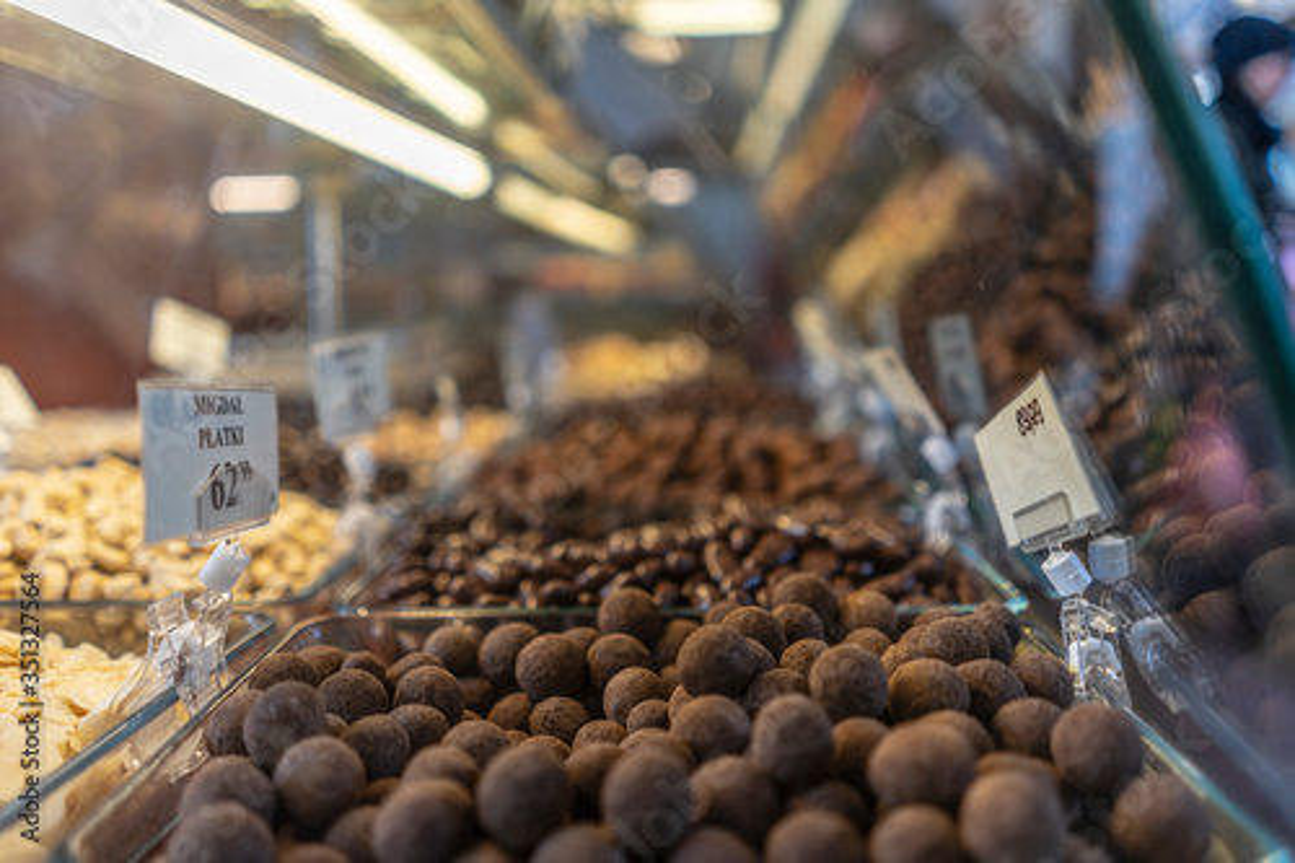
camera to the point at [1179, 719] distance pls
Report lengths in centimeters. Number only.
35.9
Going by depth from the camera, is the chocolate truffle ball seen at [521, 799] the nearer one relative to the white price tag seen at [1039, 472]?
yes
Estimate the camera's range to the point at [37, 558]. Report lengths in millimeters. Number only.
482
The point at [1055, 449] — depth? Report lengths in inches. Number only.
15.2
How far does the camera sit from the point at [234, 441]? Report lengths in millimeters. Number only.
421
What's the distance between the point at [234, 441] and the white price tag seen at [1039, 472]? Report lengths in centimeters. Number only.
27.2
